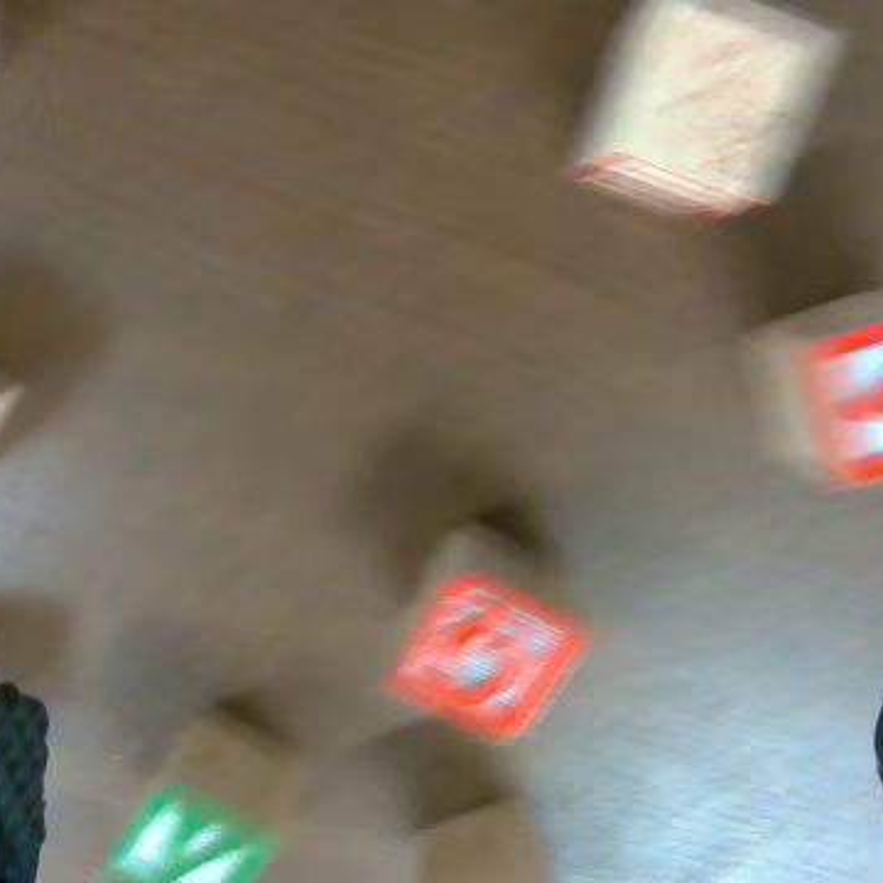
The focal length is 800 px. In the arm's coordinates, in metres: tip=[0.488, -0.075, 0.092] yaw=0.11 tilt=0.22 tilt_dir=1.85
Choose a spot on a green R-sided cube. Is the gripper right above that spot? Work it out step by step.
Green R-sided cube: pixel (187, 844)
Where the gripper would land: (450, 488)
Offset right in the picture ~ -0.059 m
Offset up in the picture ~ -0.080 m
Picture right, in the arm's axes = (cos(yaw), sin(yaw)) = (cos(0.11), sin(0.11)) = (0.994, 0.110)
Picture up, in the arm's axes = (-sin(yaw), cos(yaw)) = (-0.110, 0.994)
Move = offset right * picture right + offset up * picture up = -0.059 * (0.994, 0.110) + (-0.080) * (-0.110, 0.994) = (-0.050, -0.086) m
New position = tip + move = (0.488, -0.075) + (-0.050, -0.086) = (0.438, -0.161) m
Distance to move = sqrt((-0.050)**2 + (-0.086)**2) = 0.099 m
Lined up (within 0.02 m)? 0.099 >= 0.02, so no
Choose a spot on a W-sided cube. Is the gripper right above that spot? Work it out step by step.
W-sided cube: pixel (881, 366)
Where the gripper would land: (450, 488)
Offset right in the picture ~ 0.082 m
Offset up in the picture ~ 0.035 m
Picture right, in the arm's axes = (cos(yaw), sin(yaw)) = (cos(0.11), sin(0.11)) = (0.994, 0.110)
Picture up, in the arm's axes = (-sin(yaw), cos(yaw)) = (-0.110, 0.994)
Move = offset right * picture right + offset up * picture up = 0.082 * (0.994, 0.110) + 0.035 * (-0.110, 0.994) = (0.078, 0.044) m
New position = tip + move = (0.488, -0.075) + (0.078, 0.044) = (0.566, -0.031) m
Distance to move = sqrt(0.078**2 + 0.044**2) = 0.090 m
Lined up (within 0.02 m)? 0.090 >= 0.02, so no
